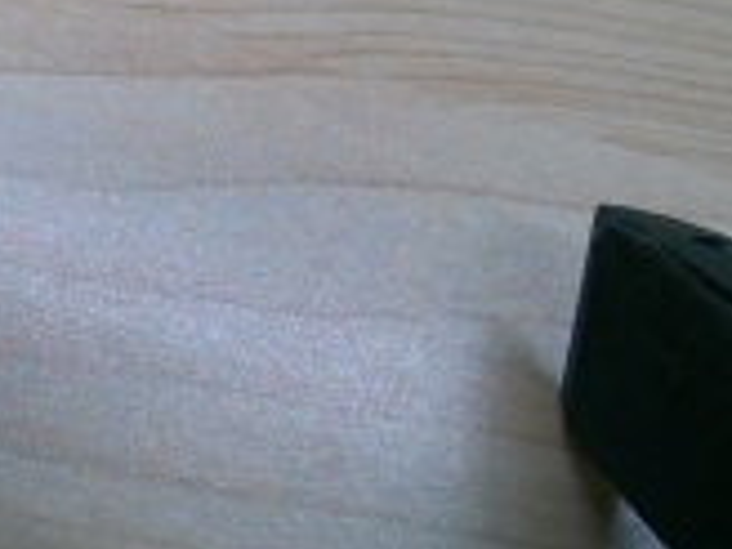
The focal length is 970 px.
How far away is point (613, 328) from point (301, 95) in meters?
0.050

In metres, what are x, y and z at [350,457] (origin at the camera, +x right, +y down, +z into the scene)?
(-0.002, 0.019, 0.104)

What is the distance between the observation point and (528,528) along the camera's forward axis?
0.105 meters

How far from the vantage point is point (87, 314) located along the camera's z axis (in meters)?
0.104

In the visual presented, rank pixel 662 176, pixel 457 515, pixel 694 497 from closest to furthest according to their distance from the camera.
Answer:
pixel 694 497, pixel 457 515, pixel 662 176

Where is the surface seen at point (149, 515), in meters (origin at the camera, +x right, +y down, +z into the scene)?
(-0.022, 0.024, 0.096)

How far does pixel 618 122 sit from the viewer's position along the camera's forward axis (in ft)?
0.427

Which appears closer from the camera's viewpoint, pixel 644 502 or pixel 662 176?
pixel 644 502

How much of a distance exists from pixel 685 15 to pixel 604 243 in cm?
6.1

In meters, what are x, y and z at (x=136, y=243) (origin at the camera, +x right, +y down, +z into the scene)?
(-0.026, -0.004, 0.109)

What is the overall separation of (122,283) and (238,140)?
0.93 inches

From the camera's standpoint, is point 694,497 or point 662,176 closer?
point 694,497

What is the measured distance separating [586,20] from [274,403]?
0.069 metres

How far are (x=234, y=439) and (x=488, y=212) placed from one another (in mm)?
41

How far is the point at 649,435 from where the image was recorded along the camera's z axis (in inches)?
3.46

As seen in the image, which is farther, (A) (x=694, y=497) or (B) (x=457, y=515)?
(B) (x=457, y=515)

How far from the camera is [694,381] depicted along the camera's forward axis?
0.083 m

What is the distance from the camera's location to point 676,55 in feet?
0.448

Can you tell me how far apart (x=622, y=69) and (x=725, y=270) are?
2.22 inches

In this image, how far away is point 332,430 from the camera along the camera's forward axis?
0.343 feet

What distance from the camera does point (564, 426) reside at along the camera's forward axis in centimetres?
11.1

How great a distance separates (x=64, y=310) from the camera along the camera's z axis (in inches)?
4.07

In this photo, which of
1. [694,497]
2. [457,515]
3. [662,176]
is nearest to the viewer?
[694,497]
